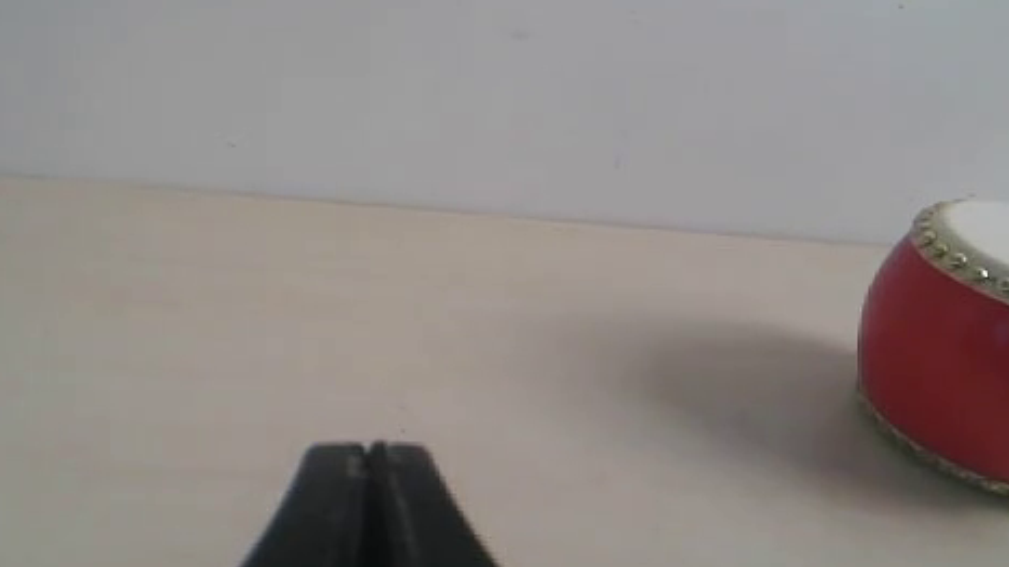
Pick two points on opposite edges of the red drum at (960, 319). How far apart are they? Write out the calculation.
Actual span ≈ 13.1 cm
Edge pixels: (960, 202), (960, 477)
Span in the image = 477 − 202 = 275 px
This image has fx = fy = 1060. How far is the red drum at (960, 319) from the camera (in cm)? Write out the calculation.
Distance = focal length × actual span ÷ span in the image = 1060 × 13.1 ÷ 275 = 50.5 cm
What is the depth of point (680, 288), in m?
0.648
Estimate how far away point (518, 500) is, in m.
0.450
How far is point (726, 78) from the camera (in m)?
0.683
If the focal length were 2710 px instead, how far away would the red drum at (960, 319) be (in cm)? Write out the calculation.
Distance = focal length × actual span ÷ span in the image = 2710 × 13.1 ÷ 275 = 129.1 cm
